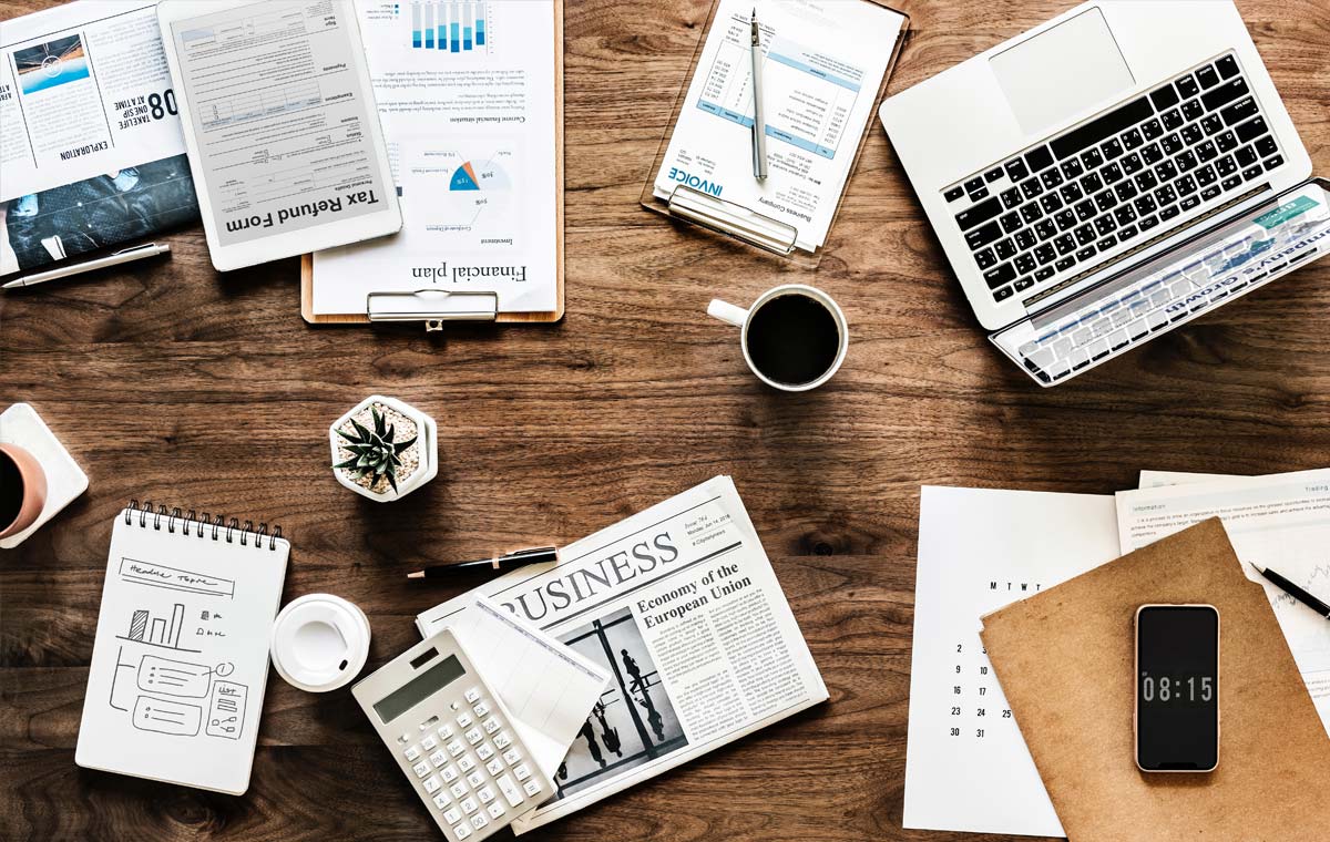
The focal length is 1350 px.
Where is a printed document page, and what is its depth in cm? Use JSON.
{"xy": [957, 663], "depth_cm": 115.6}
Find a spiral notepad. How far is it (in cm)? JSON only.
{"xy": [181, 647], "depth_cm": 116.0}
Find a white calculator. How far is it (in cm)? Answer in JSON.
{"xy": [452, 738], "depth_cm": 113.6}
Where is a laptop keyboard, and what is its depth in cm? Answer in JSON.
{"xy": [1113, 178], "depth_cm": 110.4}
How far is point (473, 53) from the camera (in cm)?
115.1
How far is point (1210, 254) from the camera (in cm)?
109.2
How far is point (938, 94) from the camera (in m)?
1.121
